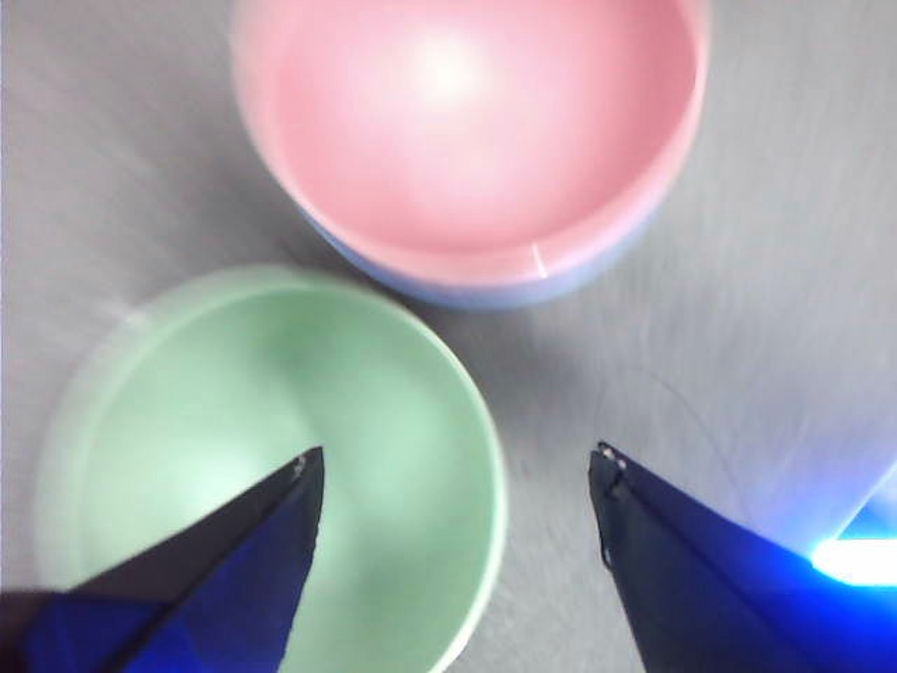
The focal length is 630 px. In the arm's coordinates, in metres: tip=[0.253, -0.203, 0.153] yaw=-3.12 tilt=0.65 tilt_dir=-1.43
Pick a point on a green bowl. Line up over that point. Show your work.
Green bowl: at (250, 368)
Spot straight below the gripper: (481, 488)
Gap right in the picture ≈ -0.096 m
Gap up in the picture ≈ 0.051 m
Picture right, in the arm's axes = (cos(yaw), sin(yaw)) = (cos(-3.12), sin(-3.12)) = (-1.000, -0.022)
Picture up, in the arm's axes = (-sin(yaw), cos(yaw)) = (0.022, -1.000)
Move = gap right × picture right + gap up × picture up = -0.096 × (-1.000, -0.022) + 0.051 × (0.022, -1.000) = (0.097, -0.049) m
Target = tip + move = (0.253, -0.203) + (0.097, -0.049) = (0.350, -0.252) m
Length of the move = √(0.097² + (-0.049)²) = 0.109 m
Already lined up (within 0.02 m)? 0.109 ≥ 0.02, so no
